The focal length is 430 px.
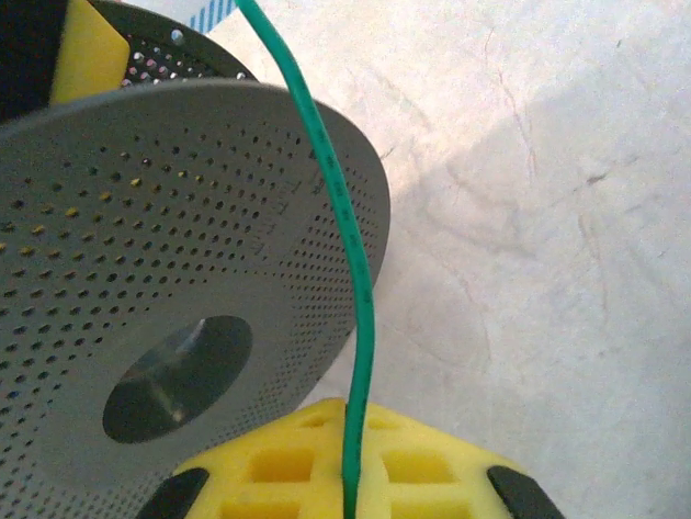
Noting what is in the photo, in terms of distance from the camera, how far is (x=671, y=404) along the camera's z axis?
0.575 feet

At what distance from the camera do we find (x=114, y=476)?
133 mm

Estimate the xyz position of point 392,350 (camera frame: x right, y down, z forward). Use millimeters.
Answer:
(24, 47, 224)

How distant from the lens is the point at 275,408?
0.648 feet

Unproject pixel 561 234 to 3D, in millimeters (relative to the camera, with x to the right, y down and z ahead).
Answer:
(106, -12, 213)

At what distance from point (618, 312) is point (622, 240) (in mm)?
34

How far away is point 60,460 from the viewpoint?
0.111m

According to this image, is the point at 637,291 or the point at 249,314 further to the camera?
the point at 637,291

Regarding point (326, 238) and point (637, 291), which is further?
point (637, 291)

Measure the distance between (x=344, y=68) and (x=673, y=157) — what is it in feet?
0.665

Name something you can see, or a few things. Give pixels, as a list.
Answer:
- green cable (347,221)

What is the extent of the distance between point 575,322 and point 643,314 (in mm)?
27

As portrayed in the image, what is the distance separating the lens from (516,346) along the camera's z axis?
0.203 m

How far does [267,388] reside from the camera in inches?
7.11

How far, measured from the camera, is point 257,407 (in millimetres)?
183

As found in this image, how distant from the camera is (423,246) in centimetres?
23.7

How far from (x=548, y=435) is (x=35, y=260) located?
0.647 feet

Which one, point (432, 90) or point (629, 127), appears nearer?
point (629, 127)
